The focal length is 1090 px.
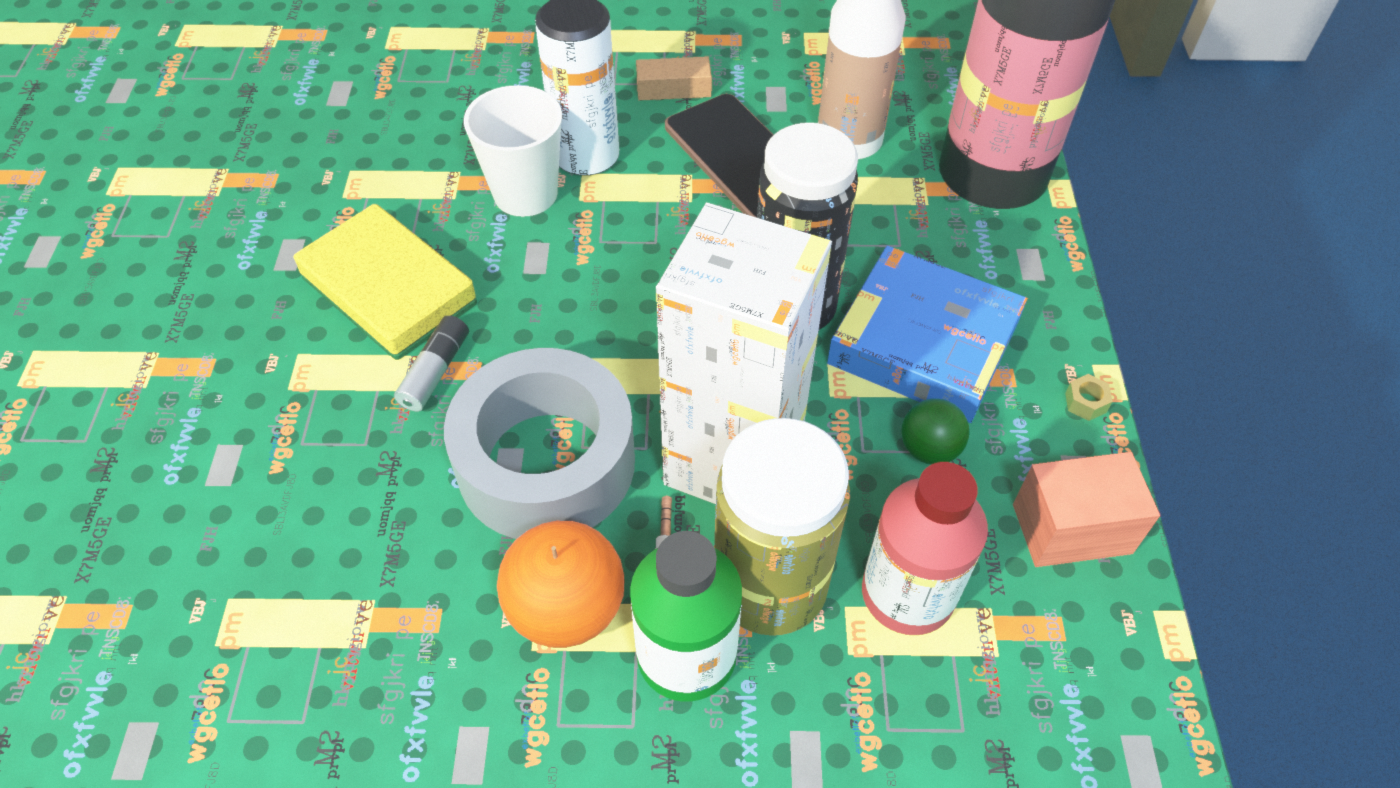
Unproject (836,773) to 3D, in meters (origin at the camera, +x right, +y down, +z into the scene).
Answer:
(0.075, 0.208, 0.597)

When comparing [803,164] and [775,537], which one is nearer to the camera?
[775,537]

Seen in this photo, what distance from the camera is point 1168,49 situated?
209.7 cm

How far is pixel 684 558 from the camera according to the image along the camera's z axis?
0.538 m

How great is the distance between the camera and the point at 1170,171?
1.996 metres

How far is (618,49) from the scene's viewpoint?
962 millimetres

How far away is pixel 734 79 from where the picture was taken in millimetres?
939

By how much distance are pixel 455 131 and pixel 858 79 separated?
331 mm

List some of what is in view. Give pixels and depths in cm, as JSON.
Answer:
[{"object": "phone", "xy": [724, 146], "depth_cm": 87.8}, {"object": "block", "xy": [1084, 509], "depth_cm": 63.9}]

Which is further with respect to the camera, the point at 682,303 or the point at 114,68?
the point at 114,68

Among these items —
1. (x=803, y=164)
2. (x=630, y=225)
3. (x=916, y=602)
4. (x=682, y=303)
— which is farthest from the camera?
(x=630, y=225)

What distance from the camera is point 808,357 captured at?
62.3cm

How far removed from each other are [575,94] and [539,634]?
404mm

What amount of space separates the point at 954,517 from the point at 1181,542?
115.0 cm

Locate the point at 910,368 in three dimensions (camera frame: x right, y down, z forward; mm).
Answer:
(140, -17, 723)

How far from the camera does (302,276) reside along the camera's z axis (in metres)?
0.799

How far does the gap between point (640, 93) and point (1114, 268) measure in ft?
3.961

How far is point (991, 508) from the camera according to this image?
69.5 centimetres
